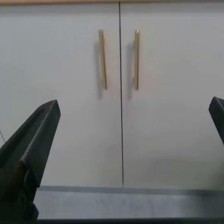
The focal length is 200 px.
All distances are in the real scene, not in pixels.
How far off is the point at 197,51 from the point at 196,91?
10.4 cm

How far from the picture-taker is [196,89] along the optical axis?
0.508 m

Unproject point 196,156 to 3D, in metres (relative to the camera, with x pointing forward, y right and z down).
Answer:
(0.642, 0.273, 0.144)

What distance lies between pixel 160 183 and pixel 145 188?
0.062 meters

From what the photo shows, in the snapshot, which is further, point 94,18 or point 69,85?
point 69,85

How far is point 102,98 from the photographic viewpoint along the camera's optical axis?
545mm

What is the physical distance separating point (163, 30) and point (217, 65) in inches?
6.11

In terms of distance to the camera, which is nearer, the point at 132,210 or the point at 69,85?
the point at 69,85

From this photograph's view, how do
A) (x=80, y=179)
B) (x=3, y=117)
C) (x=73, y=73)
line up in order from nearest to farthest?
(x=73, y=73), (x=3, y=117), (x=80, y=179)

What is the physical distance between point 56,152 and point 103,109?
0.774ft

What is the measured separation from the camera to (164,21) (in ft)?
1.389

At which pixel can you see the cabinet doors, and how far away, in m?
(183, 93), 0.518 m

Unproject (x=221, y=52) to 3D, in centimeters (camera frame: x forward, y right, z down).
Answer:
(44.9, 24.9, -13.6)

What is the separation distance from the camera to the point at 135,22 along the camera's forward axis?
16.89 inches

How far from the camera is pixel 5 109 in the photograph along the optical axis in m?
0.590

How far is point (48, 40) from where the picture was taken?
1.534 ft

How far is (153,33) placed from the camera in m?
0.439

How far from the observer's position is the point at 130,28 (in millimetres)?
438
